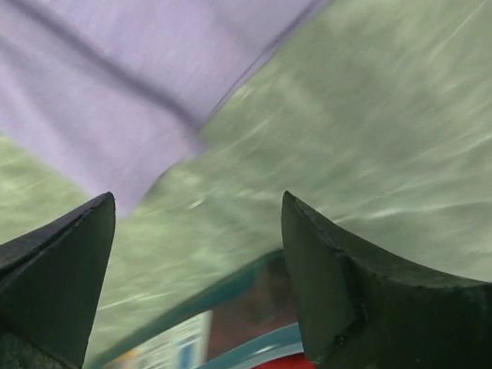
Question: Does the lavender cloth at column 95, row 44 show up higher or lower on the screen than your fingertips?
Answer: higher

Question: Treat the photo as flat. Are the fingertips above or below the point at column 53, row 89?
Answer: below

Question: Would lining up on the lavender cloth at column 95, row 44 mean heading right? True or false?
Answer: false

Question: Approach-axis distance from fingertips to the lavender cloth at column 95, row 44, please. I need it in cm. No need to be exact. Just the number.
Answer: 8

